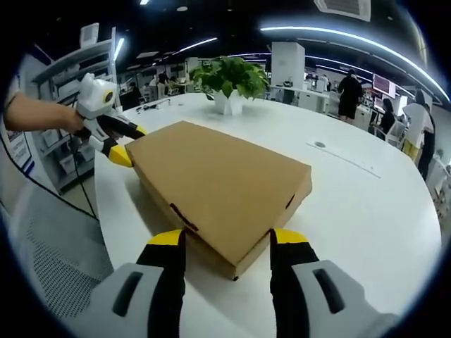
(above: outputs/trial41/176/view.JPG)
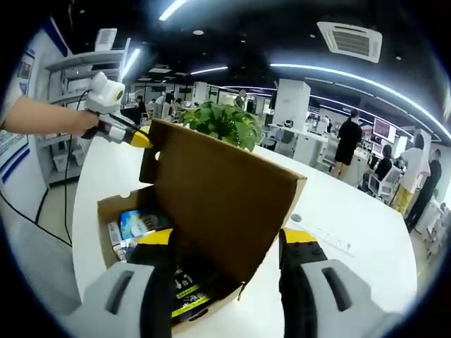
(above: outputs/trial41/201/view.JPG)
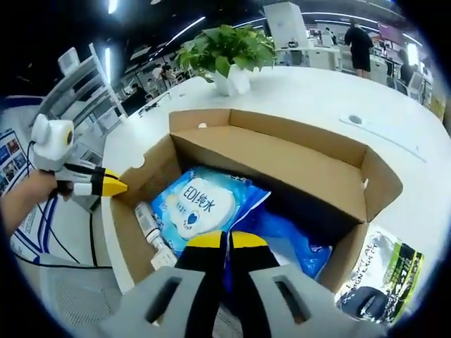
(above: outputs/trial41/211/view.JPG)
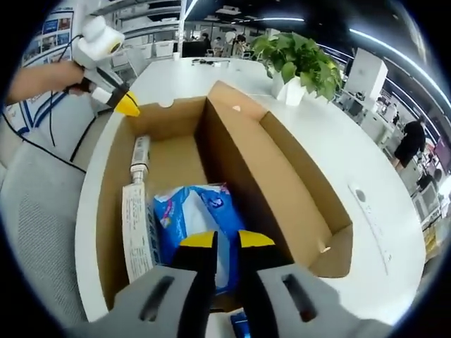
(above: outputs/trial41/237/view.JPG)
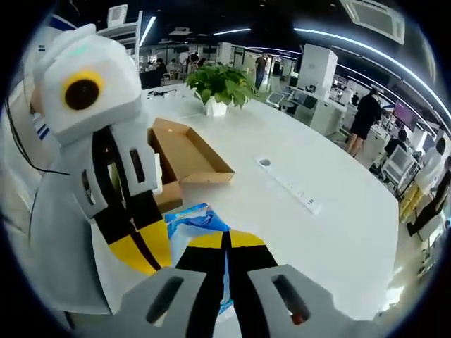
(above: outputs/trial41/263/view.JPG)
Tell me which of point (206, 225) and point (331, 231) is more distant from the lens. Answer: point (331, 231)
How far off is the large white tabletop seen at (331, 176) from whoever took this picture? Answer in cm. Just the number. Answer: 49.5
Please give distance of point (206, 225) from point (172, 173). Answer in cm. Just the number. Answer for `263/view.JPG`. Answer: 21.8
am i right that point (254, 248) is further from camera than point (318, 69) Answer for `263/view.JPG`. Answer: No
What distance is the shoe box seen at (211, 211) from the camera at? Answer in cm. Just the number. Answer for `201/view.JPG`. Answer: 18.4
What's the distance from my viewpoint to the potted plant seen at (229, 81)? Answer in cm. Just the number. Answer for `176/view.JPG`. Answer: 52.9
